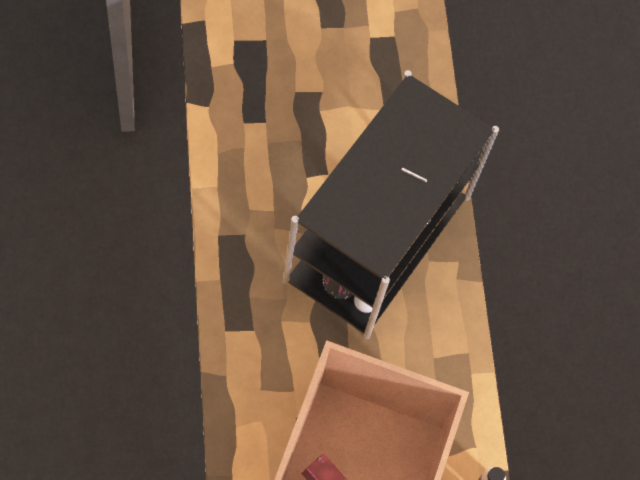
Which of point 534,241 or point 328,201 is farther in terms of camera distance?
point 534,241

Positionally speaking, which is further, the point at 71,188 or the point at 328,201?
the point at 71,188

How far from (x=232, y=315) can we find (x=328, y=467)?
39.3 centimetres

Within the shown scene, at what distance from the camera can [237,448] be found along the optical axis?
8.415 ft

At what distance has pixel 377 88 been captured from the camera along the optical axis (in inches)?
113.13

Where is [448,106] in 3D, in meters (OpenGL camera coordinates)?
(0.231, 0.240, -2.528)

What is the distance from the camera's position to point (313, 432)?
2584 millimetres

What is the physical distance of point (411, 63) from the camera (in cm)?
290.2

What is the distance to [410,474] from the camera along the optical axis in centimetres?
256.8

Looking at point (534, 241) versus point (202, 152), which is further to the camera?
point (534, 241)

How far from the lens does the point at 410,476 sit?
2567mm

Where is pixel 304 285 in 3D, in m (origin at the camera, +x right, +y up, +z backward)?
(-0.030, -0.087, -2.687)

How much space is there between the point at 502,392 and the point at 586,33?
3.425 ft

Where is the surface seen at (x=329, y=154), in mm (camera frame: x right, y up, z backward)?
(19, 171, -2808)

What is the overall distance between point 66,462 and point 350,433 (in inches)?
36.10

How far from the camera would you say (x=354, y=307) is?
2678 mm

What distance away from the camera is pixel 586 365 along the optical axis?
3417 millimetres

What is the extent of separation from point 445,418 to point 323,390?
0.235 m

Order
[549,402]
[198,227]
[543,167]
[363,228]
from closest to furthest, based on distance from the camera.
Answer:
[363,228] < [198,227] < [549,402] < [543,167]

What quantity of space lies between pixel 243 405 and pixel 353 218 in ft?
1.411

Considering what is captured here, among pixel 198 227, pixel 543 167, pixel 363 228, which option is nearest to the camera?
pixel 363 228

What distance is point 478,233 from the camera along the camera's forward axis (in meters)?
3.530

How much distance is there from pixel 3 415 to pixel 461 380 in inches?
46.49
